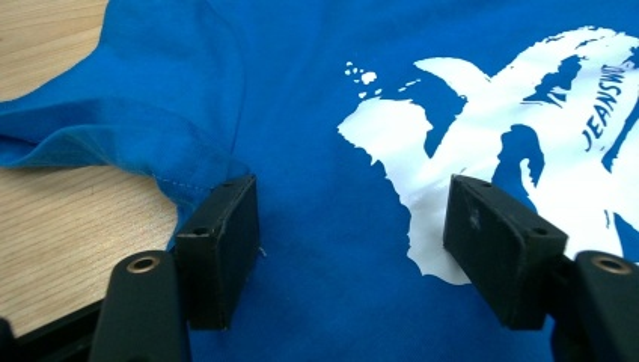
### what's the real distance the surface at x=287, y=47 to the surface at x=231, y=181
~8.7 centimeters

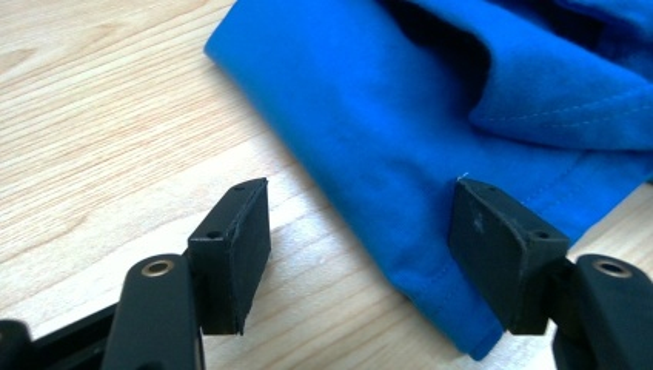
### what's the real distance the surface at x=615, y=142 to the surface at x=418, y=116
~5.7 centimeters

